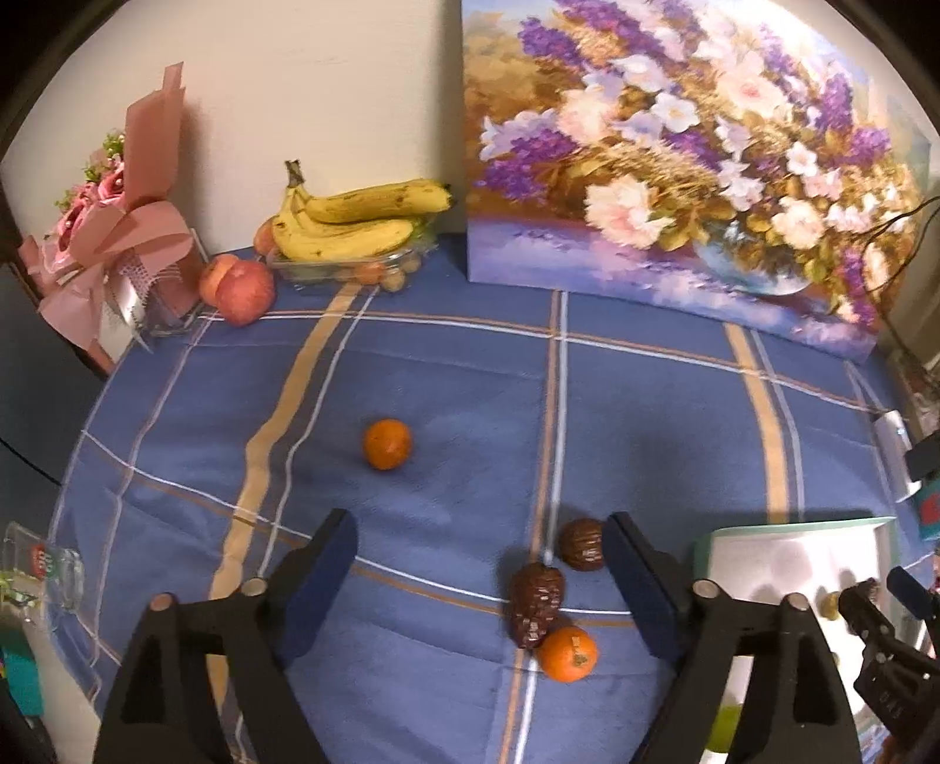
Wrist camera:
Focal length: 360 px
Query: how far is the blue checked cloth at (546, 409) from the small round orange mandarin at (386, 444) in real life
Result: Best guess: 12.2 centimetres.
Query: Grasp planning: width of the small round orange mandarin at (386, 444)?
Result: The small round orange mandarin at (386, 444): about 3.4 centimetres.
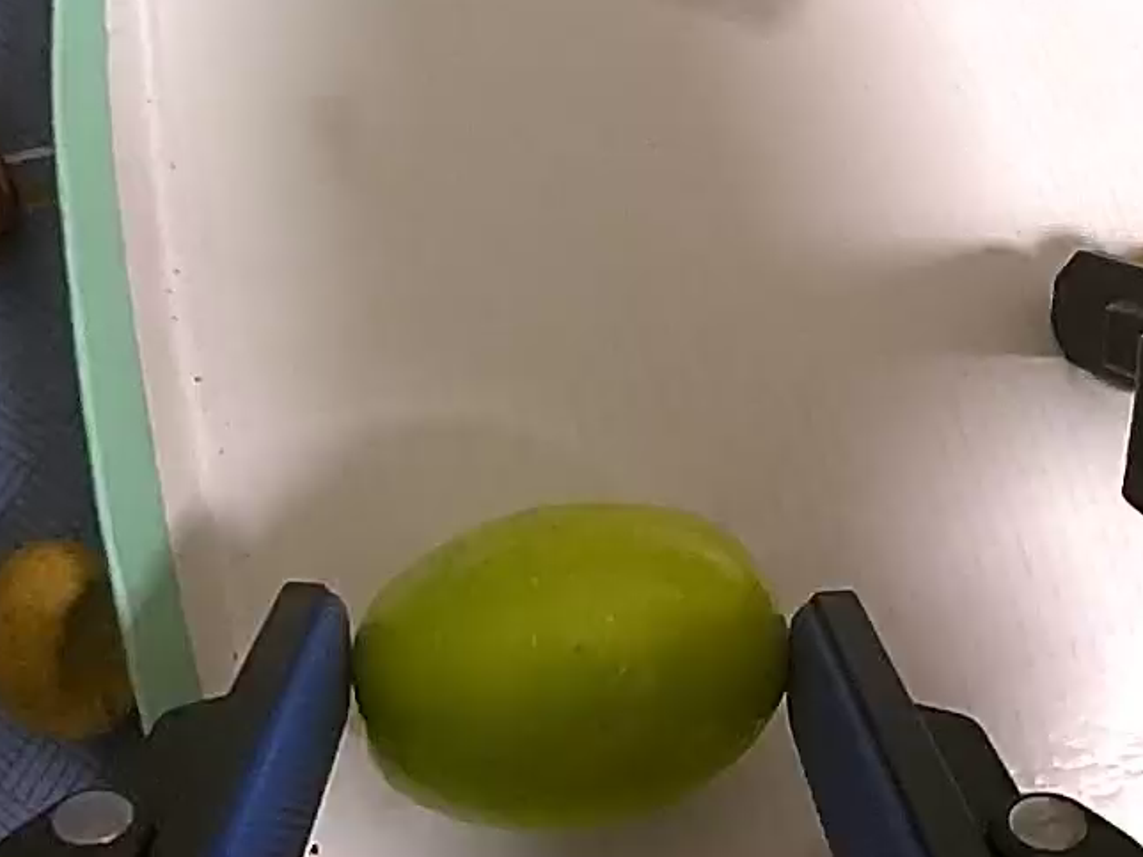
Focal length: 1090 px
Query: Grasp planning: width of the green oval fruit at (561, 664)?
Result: The green oval fruit at (561, 664): about 4.7 centimetres.
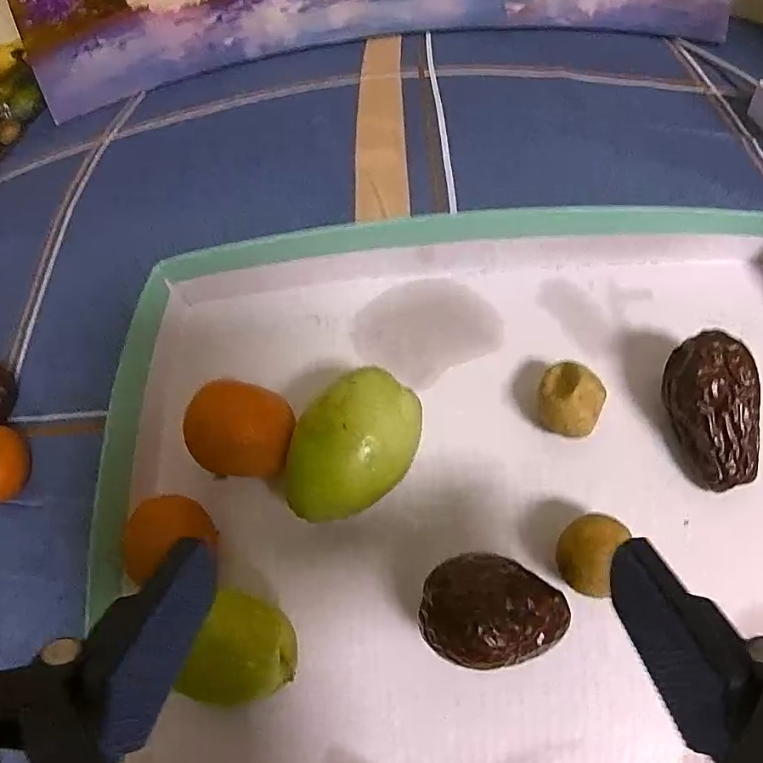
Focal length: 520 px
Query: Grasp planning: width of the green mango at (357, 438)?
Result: The green mango at (357, 438): about 3.6 centimetres.
